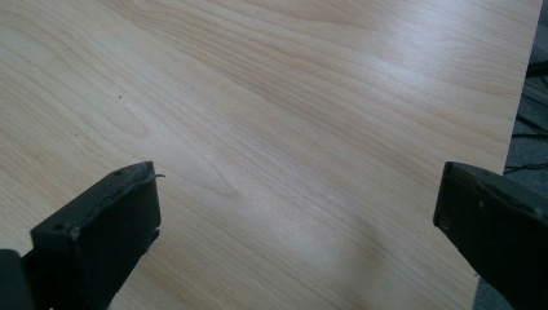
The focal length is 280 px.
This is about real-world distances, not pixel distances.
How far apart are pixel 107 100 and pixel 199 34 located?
6.0 cm

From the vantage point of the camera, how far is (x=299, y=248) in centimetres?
11.0

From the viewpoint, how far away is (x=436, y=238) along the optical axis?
0.387ft

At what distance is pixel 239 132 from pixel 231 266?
58 mm

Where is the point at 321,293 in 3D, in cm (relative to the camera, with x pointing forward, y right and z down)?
(10.4, 1.8, 5.2)

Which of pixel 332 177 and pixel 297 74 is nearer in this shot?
pixel 332 177

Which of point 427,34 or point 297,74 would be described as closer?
point 297,74

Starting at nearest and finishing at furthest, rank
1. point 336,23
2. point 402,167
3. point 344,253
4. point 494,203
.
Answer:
point 494,203 < point 344,253 < point 402,167 < point 336,23

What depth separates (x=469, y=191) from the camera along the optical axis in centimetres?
7.3

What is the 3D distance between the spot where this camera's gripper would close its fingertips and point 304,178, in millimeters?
12

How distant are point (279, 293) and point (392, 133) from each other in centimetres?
9.1

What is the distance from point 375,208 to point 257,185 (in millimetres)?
52

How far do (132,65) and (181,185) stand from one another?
0.07 metres

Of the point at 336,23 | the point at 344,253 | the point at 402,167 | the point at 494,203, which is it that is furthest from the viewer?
the point at 336,23

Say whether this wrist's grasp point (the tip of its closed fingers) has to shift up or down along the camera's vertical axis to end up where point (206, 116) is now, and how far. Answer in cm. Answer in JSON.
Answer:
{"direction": "up", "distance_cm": 2.4}

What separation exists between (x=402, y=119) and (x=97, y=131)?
145mm

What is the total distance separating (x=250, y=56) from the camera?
15.0 centimetres

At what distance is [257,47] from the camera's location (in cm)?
15.4

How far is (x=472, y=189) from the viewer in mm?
73

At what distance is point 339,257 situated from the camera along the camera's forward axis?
0.11 m

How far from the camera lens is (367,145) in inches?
5.28

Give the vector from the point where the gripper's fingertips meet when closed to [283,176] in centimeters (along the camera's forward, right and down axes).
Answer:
(1.0, -0.4, 0.3)

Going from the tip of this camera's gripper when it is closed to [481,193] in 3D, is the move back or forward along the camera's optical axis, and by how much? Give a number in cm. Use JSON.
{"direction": "back", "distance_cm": 4.3}

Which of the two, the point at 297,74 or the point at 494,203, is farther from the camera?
the point at 297,74

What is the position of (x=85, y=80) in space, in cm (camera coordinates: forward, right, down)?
(13.2, -8.9, -3.5)

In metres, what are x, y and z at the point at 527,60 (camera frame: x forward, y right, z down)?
(0.175, 0.160, -0.060)

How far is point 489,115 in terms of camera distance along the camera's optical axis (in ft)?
0.50
